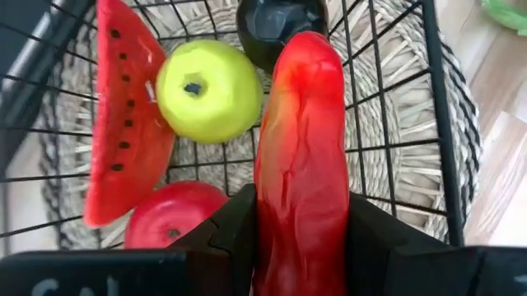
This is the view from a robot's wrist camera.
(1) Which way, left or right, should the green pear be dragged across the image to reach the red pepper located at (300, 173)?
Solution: right
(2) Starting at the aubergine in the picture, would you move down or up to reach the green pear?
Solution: down
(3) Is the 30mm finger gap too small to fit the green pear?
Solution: yep
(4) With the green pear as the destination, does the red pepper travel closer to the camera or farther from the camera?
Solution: farther
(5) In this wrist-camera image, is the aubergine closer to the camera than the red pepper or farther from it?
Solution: farther
